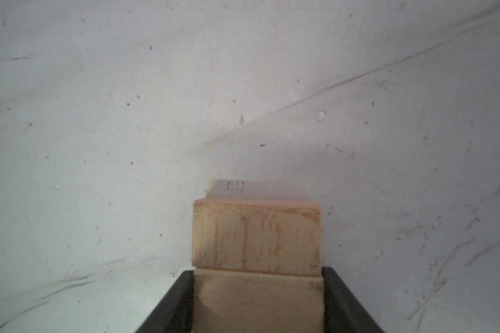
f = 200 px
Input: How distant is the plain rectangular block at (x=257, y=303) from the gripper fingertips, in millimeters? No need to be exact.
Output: 14 millimeters.
